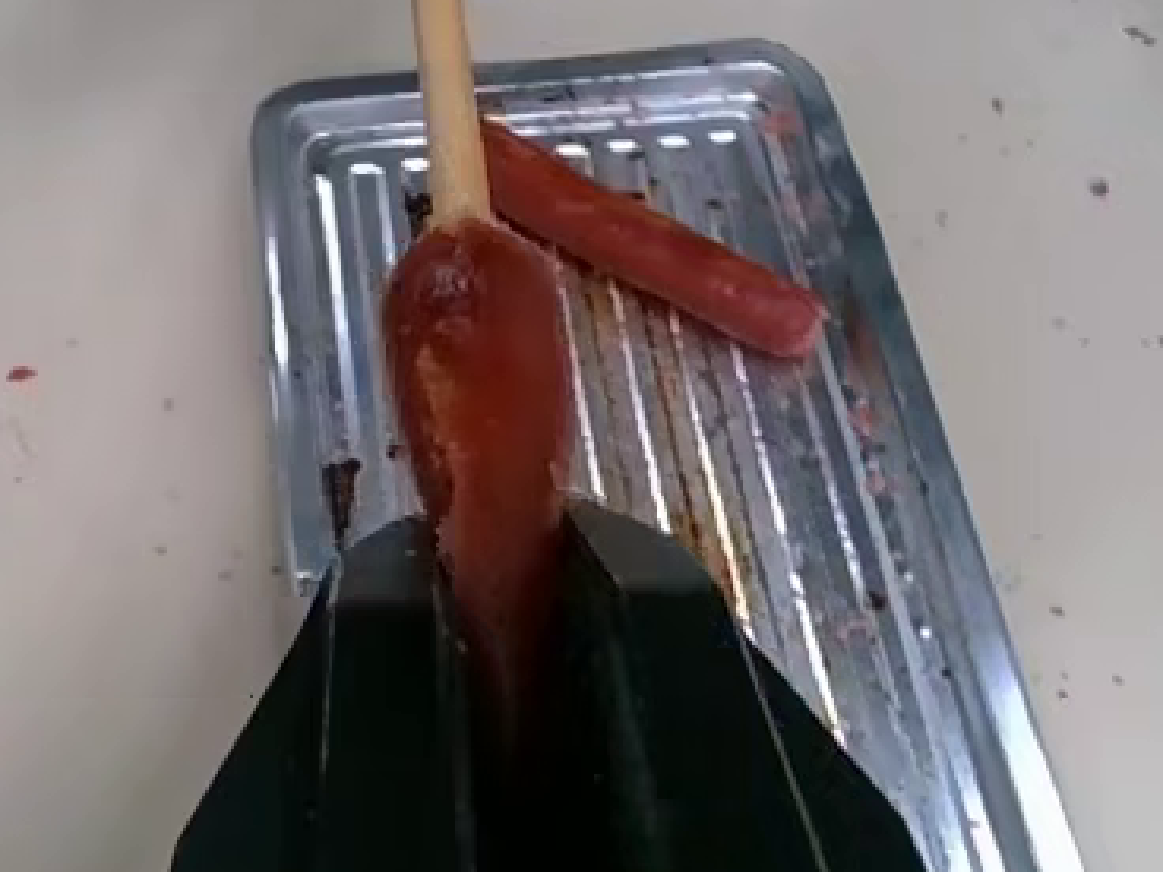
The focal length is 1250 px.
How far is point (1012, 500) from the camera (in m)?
0.262
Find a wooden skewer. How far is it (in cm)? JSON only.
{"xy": [459, 184], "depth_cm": 10.9}
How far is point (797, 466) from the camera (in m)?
0.257
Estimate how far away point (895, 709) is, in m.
0.237
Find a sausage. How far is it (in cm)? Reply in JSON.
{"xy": [614, 232], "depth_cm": 26.4}
